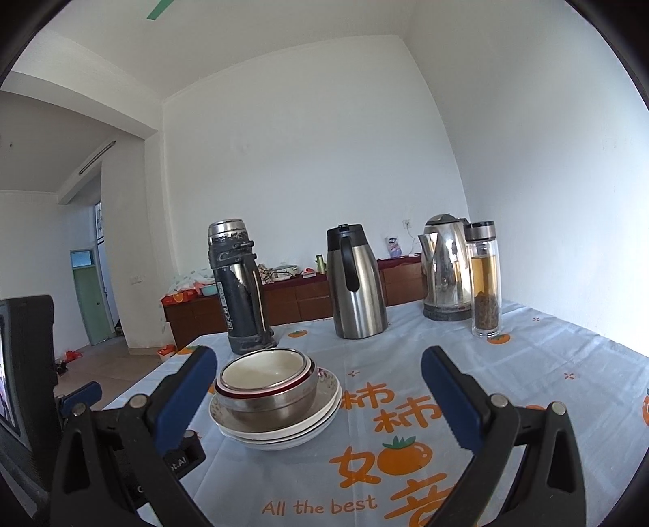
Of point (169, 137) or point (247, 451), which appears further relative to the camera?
point (169, 137)

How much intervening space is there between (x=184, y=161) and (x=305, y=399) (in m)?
3.393

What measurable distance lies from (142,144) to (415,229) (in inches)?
155.80

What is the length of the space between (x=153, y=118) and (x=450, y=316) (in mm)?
4002

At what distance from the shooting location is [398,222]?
249.8 cm

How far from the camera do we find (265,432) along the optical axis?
0.681 ft

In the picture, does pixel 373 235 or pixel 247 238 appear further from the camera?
pixel 373 235

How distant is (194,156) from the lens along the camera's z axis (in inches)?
103.83

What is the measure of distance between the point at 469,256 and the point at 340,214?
2.235 m

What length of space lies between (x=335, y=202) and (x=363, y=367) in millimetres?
2338

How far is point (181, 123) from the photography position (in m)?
2.597

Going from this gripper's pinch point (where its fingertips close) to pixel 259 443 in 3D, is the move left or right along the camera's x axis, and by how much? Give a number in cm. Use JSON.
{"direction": "left", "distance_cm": 6.1}

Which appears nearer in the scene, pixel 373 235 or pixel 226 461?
pixel 226 461

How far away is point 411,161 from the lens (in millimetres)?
2401

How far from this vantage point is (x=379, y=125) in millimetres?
2382

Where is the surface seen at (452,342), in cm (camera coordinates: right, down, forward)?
(25.7, 12.5, 41.3)

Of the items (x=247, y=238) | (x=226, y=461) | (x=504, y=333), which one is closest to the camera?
(x=226, y=461)

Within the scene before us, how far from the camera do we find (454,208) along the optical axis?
7.888ft

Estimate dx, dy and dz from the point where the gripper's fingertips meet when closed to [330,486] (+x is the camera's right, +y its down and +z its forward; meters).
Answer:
(0.011, 0.164, 0.046)

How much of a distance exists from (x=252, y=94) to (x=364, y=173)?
71.30 inches

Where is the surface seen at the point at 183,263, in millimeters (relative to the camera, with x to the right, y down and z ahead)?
(-1683, -172, 2818)

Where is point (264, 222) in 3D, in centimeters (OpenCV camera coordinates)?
(-58.4, -60.4, 264.7)

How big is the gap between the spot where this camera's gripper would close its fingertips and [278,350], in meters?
0.213

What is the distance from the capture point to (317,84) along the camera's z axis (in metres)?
2.378

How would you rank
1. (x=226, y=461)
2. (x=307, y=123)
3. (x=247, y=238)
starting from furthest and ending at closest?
(x=307, y=123)
(x=247, y=238)
(x=226, y=461)

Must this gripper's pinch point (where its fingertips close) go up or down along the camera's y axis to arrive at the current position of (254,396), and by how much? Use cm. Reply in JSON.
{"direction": "down", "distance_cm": 8.1}

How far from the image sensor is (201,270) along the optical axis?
268.0cm
